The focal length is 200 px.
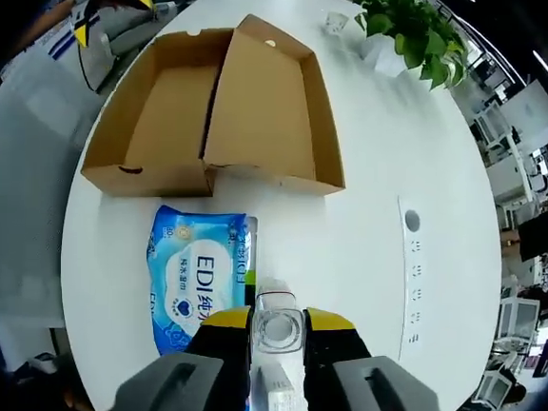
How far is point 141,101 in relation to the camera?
253 millimetres

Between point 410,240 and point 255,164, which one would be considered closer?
point 255,164

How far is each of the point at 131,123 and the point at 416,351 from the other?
2.058 ft

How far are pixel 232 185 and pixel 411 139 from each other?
1.290 feet

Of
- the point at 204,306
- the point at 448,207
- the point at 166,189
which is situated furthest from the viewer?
the point at 448,207

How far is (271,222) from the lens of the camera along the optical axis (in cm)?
25.1

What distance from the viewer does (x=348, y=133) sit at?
318mm

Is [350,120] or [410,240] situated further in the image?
[350,120]

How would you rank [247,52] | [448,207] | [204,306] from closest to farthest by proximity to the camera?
[204,306]
[247,52]
[448,207]

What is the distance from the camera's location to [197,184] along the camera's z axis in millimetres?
201

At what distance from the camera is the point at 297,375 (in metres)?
0.196

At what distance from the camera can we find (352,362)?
0.157 feet

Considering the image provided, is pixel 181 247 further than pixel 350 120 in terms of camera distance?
No

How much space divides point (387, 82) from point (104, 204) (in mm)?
687

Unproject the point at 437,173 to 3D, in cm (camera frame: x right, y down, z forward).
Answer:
(37.2, -7.8, 34.5)

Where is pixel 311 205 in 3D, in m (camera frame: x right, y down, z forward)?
(0.050, 0.001, 0.266)

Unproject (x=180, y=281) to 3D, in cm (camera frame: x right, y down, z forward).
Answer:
(-9.8, 7.8, 18.2)

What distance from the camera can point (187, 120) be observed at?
0.894 feet

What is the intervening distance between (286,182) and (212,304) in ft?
0.479

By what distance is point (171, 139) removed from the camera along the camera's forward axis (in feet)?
0.851

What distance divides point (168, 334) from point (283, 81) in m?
0.382

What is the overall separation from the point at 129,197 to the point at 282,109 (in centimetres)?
24.4

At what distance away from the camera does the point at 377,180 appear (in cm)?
30.0
